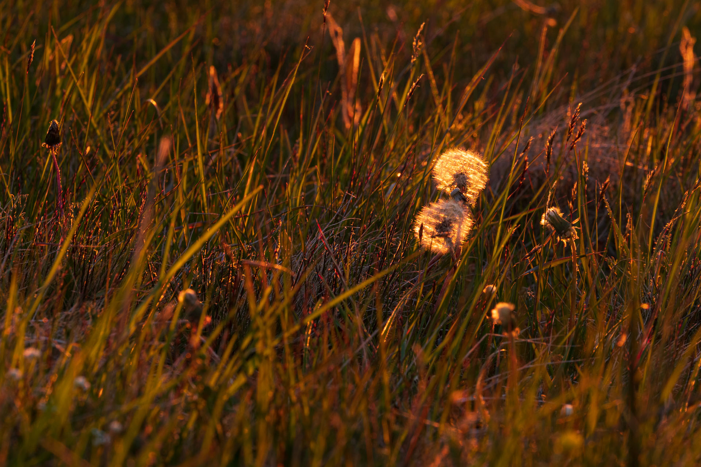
(1) I'd like the distance from the camera to the dandelion stem at (573, 283).
A: 717mm
B: 1318mm
Solution: A
(2) need width of the dandelion stem at (573, 283)
In millimeters, please.
Solution: 5mm.
(3) The backlit dandelion puff at (442, 225) width?
A: 42mm
B: 24mm
C: 13mm
D: 7mm
Solution: A
(4) For this image, determine the depth of the backlit dandelion puff at (442, 225).
A: 1513mm
B: 2195mm
C: 1044mm
D: 719mm
Solution: D
